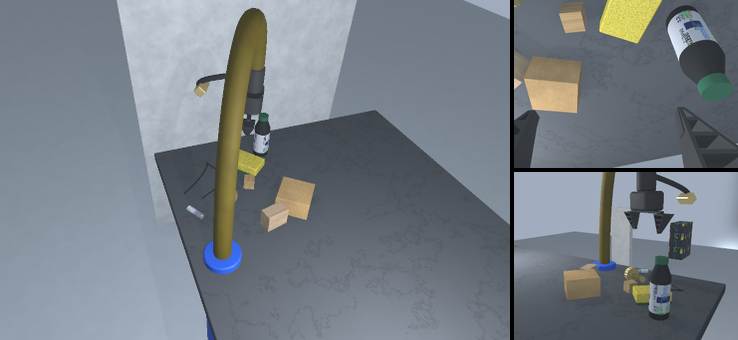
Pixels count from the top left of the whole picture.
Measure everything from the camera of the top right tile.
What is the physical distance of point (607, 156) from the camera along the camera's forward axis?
68.4 centimetres

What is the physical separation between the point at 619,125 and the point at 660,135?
5.51 inches

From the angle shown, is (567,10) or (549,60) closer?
(567,10)

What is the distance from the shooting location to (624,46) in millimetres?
317

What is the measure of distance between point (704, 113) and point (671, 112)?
0.085m

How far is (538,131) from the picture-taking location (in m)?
0.525

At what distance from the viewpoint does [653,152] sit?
0.671 metres

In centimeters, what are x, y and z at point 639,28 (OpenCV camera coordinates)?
(1.9, -7.6, 25.8)

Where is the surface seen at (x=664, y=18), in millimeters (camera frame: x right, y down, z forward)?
(58, -98, 284)

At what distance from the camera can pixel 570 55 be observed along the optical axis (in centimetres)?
32.4

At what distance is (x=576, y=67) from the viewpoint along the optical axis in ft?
1.055

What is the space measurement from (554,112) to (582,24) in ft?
0.926

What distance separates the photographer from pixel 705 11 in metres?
0.280

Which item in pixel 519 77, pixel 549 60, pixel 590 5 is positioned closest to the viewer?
pixel 590 5

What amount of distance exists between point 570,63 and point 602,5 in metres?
0.119

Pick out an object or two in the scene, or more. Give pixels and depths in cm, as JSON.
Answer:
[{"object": "box", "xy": [554, 84], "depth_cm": 29.6}, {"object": "bottle", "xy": [698, 53], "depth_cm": 20.6}, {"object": "sponge", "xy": [627, 18], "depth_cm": 24.5}, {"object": "cube", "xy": [573, 17], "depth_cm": 24.0}]

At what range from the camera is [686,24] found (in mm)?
241

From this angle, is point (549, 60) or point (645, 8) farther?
point (549, 60)
